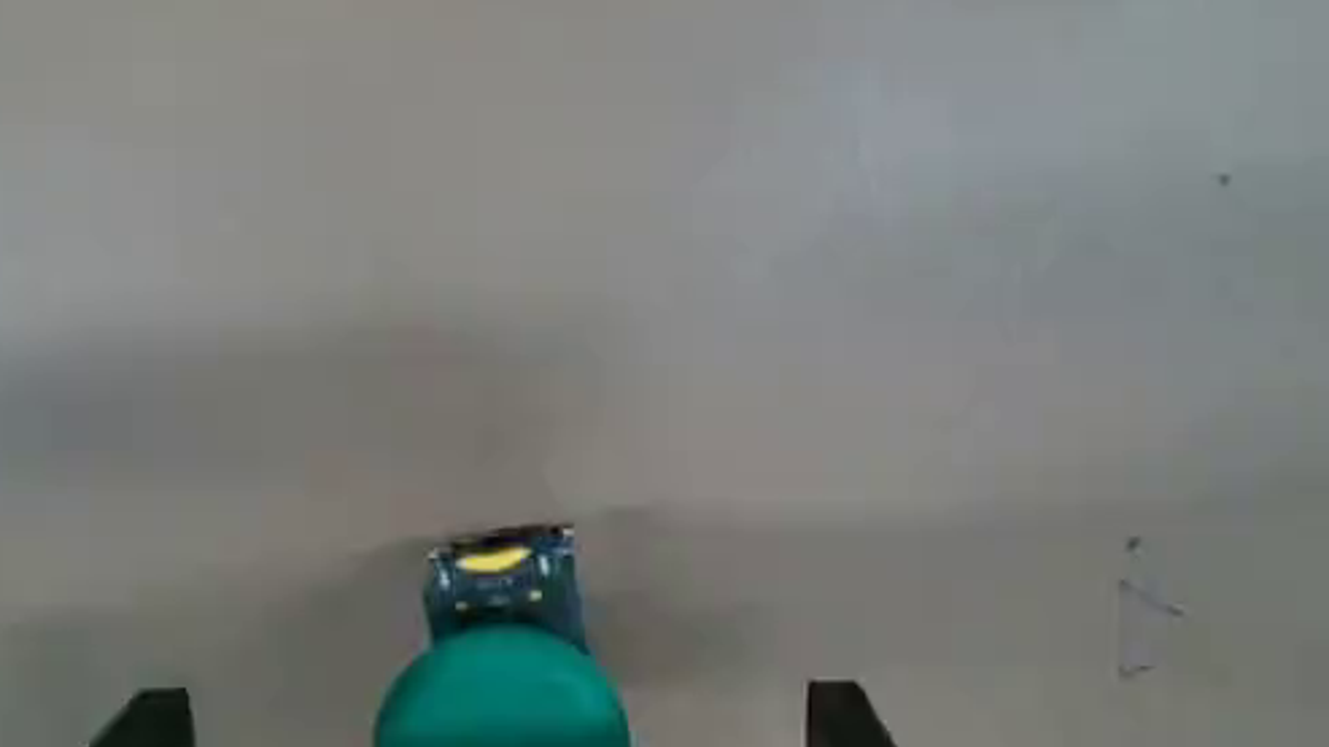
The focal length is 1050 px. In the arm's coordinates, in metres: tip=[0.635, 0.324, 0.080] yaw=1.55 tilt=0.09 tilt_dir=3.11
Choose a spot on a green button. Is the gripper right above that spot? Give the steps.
Green button: pixel (502, 742)
Going straight down, the gripper lands at: (510, 685)
Gap right in the picture ~ -0.002 m
Gap up in the picture ~ -0.008 m
Picture right, in the arm's axes = (cos(yaw), sin(yaw)) = (cos(1.55), sin(1.55)) = (0.021, 1.000)
Picture up, in the arm's axes = (-sin(yaw), cos(yaw)) = (-1.000, 0.021)
Move = gap right * picture right + gap up * picture up = -0.002 * (0.021, 1.000) + (-0.008) * (-1.000, 0.021) = (0.008, -0.002) m
Target = tip + move = (0.635, 0.324) + (0.008, -0.002) = (0.643, 0.322) m
Length of the move = sqrt(0.008**2 + (-0.002)**2) = 0.008 m
Lined up (within 0.02 m)? 0.008 < 0.02, so yes
